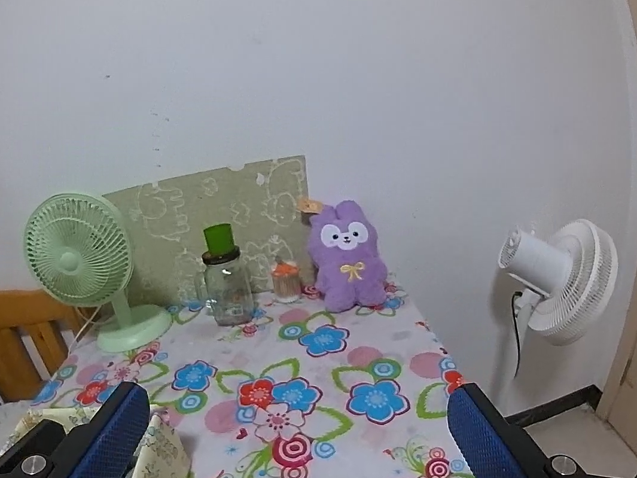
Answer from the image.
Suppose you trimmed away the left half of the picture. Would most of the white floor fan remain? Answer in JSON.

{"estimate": "yes"}

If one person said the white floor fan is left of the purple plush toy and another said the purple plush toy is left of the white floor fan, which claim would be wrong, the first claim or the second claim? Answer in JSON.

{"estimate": "the first claim"}

